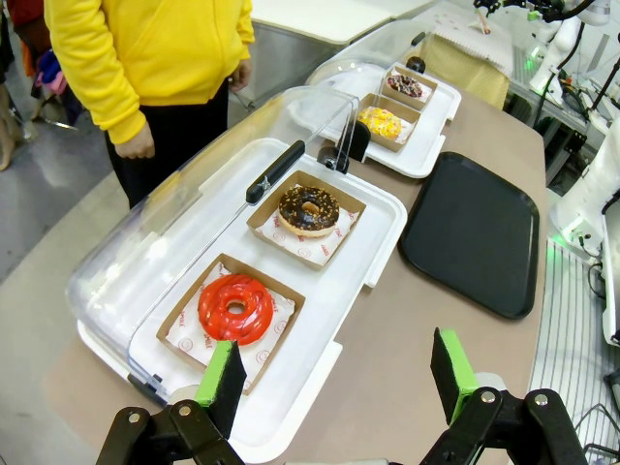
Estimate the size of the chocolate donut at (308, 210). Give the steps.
Actual size: about 9.1 cm
Edge pixels: (278, 209), (338, 214)
Size in the image = sqrt((338 - 278)^2 + (214 - 209)^2) = 60 px
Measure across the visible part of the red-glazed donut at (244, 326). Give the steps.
Actual size: about 8.9 cm
Edge pixels: (200, 300), (271, 317)
Size in the image = sqrt((271 - 200)^2 + (317 - 300)^2) = 73 px
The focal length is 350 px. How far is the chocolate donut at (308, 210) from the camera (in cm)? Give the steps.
Depth = focal length * actual size / size in the image = 350 * 9.1 / 60 = 53.1 cm
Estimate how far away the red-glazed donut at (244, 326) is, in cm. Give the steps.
Depth = focal length * actual size / size in the image = 350 * 8.9 / 73 = 42.7 cm
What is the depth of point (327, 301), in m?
0.47
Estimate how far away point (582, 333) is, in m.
0.65
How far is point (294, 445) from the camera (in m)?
0.35
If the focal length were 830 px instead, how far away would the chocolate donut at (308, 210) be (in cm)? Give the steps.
Depth = focal length * actual size / size in the image = 830 * 9.1 / 60 = 125.9 cm
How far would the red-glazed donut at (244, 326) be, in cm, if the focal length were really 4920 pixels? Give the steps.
Depth = focal length * actual size / size in the image = 4920 * 8.9 / 73 = 599.8 cm
